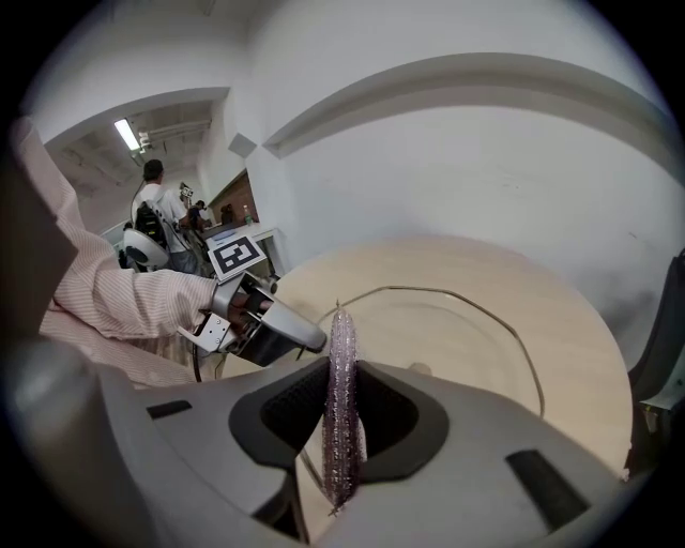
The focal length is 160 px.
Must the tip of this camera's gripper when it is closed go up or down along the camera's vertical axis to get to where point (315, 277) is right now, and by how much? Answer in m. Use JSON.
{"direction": "up", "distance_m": 0.049}

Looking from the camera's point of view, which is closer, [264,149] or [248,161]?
[264,149]

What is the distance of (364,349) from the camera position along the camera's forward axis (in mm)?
267

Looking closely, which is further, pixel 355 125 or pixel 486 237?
pixel 355 125

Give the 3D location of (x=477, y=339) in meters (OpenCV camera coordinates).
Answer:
(0.243, 0.116, 0.237)

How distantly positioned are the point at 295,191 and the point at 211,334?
1418mm

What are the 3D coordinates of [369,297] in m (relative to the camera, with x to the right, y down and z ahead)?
(0.060, 0.050, 0.391)

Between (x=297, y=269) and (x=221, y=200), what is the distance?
4151 mm

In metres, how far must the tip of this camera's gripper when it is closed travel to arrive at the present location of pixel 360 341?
0.190

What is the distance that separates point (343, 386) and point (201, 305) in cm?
21.9

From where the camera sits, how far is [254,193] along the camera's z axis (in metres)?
1.448

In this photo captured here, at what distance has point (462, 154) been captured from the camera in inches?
19.71

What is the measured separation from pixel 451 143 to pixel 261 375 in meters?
0.909

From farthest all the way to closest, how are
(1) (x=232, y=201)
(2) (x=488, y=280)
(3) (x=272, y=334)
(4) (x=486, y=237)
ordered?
1. (1) (x=232, y=201)
2. (4) (x=486, y=237)
3. (2) (x=488, y=280)
4. (3) (x=272, y=334)

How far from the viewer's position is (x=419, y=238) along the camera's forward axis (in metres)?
0.725

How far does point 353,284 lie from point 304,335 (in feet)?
0.873

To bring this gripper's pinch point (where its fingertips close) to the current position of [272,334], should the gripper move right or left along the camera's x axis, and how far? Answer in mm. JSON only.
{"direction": "left", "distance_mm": 106}

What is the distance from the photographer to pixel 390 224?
89.4cm

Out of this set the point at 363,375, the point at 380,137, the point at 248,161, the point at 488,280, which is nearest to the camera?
the point at 363,375

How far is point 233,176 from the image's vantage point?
5.994 ft

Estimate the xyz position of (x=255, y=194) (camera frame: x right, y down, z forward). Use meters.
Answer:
(-0.924, -0.846, 1.440)

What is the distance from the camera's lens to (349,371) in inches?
3.86

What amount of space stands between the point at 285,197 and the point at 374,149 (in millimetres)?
977

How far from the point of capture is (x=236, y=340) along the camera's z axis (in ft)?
0.652

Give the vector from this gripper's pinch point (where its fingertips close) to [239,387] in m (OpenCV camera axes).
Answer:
(-0.043, -0.001, -0.047)

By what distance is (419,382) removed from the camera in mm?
66
